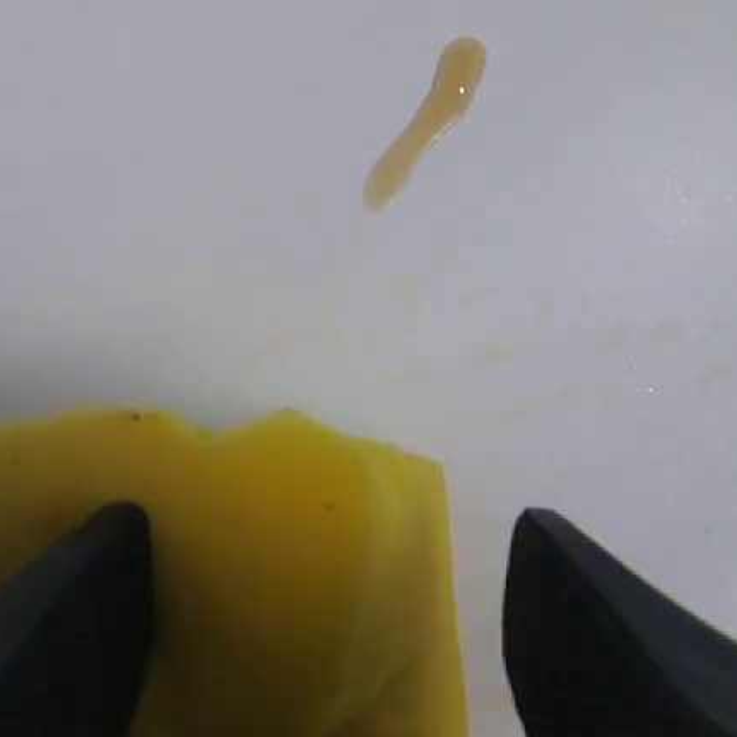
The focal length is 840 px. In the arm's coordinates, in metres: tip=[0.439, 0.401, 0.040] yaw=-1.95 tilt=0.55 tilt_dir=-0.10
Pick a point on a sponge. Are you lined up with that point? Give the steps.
Sponge: pixel (271, 496)
Spot straight below the gripper: (330, 613)
Gap right in the picture: about -0.009 m
Gap up in the picture: about 0.016 m
Picture right, in the arm's axes = (cos(yaw), sin(yaw)) = (cos(-1.95), sin(-1.95)) = (-0.370, -0.929)
Picture up, in the arm's axes = (-sin(yaw), cos(yaw)) = (0.929, -0.370)
Move = gap right * picture right + gap up * picture up = -0.009 * (-0.370, -0.929) + 0.016 * (0.929, -0.370) = (0.018, 0.002) m
Target = tip + move = (0.439, 0.401) + (0.018, 0.002) = (0.457, 0.403) m
Length of the move = sqrt(0.018^2 + 0.002^2) = 0.018 m
Lined up (within 0.02 m)? 0.018 < 0.02, so yes
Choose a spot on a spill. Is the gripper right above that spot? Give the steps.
Spill: pixel (424, 125)
Spot straight below the gripper: (330, 613)
Gap right in the picture: about 0.012 m
Gap up in the picture: about 0.100 m
Picture right, in the arm's axes = (cos(yaw), sin(yaw)) = (cos(-1.95), sin(-1.95)) = (-0.370, -0.929)
Picture up, in the arm's axes = (-sin(yaw), cos(yaw)) = (0.929, -0.370)
Move = gap right * picture right + gap up * picture up = 0.012 * (-0.370, -0.929) + 0.100 * (0.929, -0.370) = (0.088, -0.048) m
Target = tip + move = (0.439, 0.401) + (0.088, -0.048) = (0.527, 0.353) m
Length of the move = sqrt(0.088^2 + (-0.048)^2) = 0.100 m
Lined up (within 0.02 m)? 0.100 >= 0.02, so no
